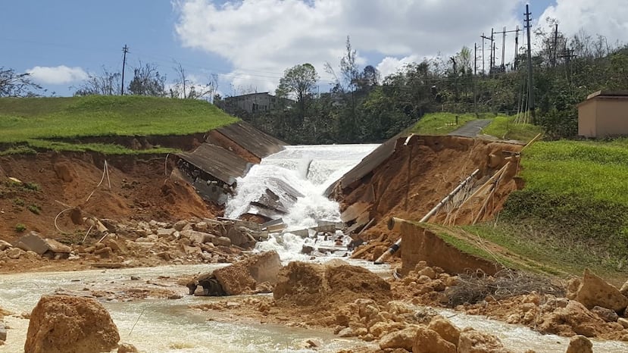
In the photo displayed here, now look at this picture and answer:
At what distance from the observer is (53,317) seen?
25.7ft

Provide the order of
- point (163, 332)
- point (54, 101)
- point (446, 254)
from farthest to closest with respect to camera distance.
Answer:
1. point (54, 101)
2. point (446, 254)
3. point (163, 332)

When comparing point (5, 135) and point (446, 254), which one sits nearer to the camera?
point (446, 254)

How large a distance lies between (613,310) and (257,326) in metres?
5.94

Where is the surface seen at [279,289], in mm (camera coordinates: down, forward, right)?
(2170, 12164, -668)

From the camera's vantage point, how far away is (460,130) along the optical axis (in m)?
32.6

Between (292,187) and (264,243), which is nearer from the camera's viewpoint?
(264,243)

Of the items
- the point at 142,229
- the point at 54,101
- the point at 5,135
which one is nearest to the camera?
the point at 142,229

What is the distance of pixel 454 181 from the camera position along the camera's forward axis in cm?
2397

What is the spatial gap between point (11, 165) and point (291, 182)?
502 inches

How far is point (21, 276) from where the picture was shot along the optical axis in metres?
16.7

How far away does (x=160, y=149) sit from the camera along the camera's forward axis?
105ft

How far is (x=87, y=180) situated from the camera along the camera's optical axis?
2688cm

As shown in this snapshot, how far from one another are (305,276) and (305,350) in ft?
11.0

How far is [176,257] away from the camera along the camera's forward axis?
20.6m

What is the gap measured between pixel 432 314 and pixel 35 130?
2714 cm

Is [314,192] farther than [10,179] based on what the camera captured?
Yes

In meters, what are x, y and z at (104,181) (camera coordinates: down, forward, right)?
(0.21, 27.58, -9.08)

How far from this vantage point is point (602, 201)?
1599cm

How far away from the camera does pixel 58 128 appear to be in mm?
33125

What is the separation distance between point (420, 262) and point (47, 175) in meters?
17.4

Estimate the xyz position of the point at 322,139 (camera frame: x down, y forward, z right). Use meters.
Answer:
(-3.22, 55.69, 0.73)

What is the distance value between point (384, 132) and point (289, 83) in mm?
14528
